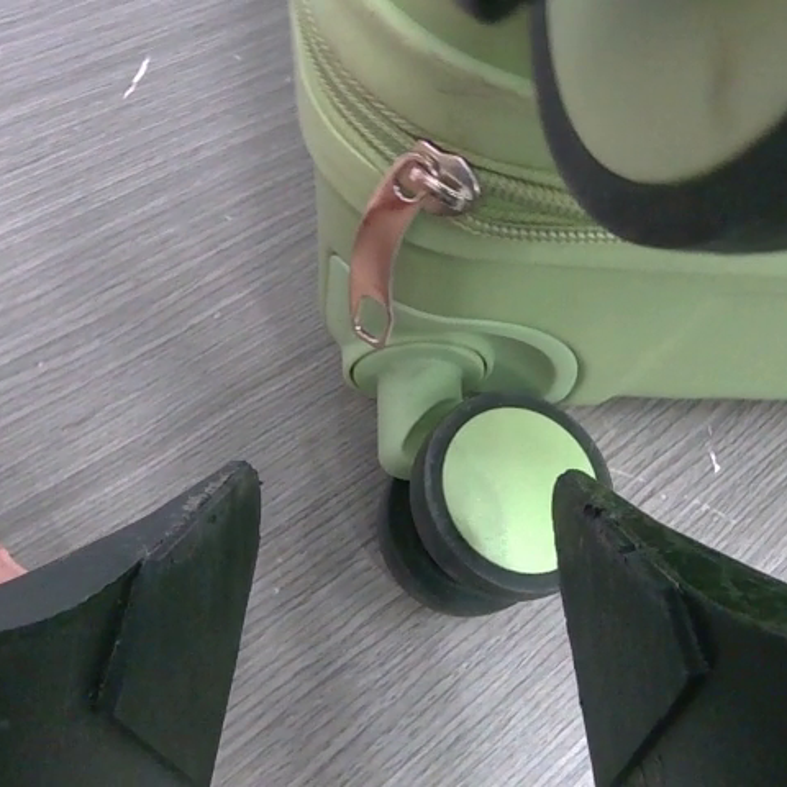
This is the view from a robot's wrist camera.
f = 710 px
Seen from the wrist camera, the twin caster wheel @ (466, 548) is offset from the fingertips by 1.5 centimetres right.
